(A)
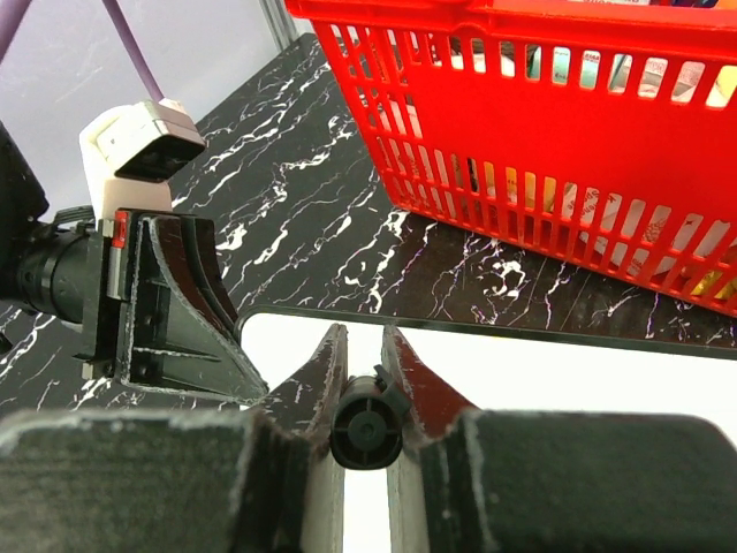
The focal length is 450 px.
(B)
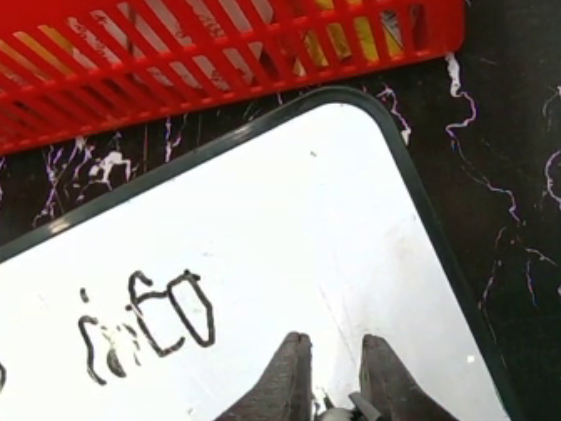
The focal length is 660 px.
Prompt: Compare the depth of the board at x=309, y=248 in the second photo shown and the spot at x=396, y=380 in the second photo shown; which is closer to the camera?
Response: The spot at x=396, y=380 in the second photo shown

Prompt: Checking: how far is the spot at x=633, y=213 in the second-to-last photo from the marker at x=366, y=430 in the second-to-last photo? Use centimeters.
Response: Approximately 29.5 cm

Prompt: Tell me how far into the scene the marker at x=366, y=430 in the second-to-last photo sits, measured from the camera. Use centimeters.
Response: Approximately 8.9 cm

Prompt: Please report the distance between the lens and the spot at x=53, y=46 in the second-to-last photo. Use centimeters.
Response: Approximately 53.5 cm

